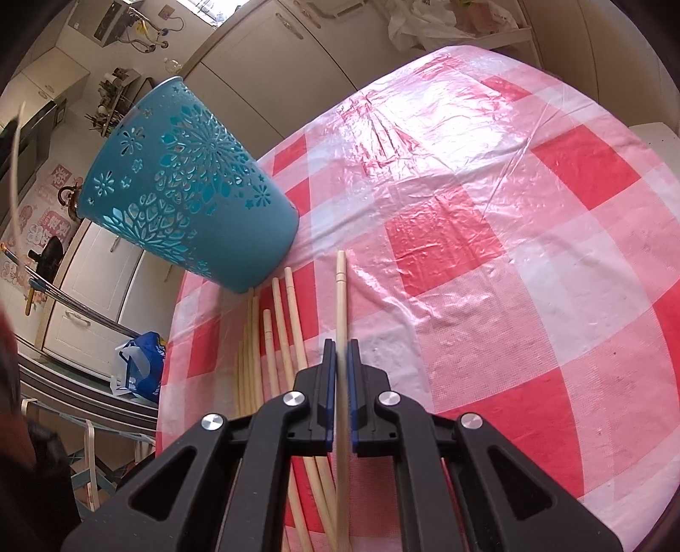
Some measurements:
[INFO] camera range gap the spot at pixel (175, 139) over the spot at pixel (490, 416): 1.4 inches
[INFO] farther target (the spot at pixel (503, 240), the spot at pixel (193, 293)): the spot at pixel (193, 293)
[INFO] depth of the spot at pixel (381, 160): 7.5 inches
